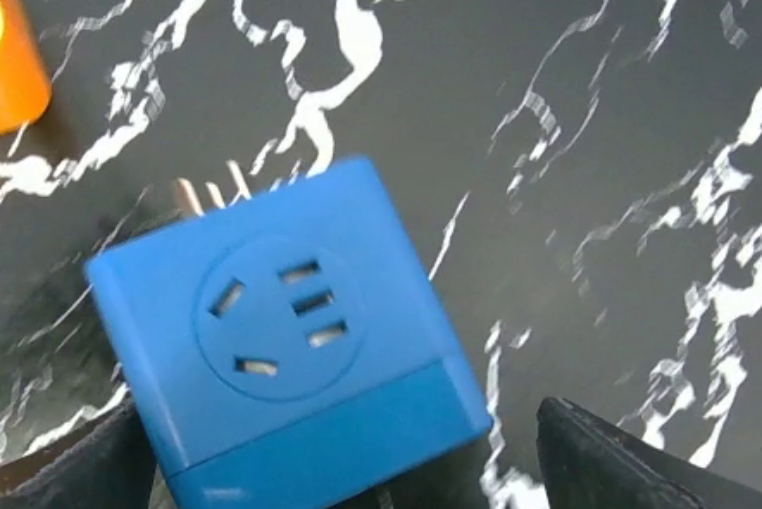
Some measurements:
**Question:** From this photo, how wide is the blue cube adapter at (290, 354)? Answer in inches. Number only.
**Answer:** 2.3

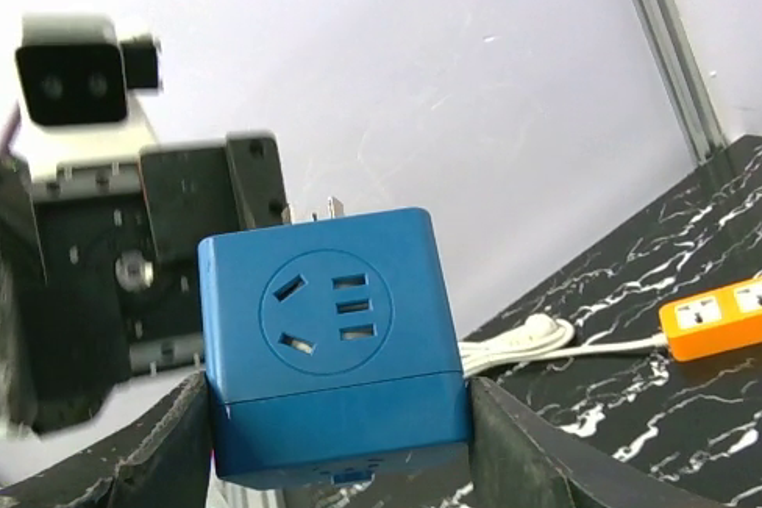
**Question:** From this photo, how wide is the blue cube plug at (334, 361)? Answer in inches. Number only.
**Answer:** 2.3

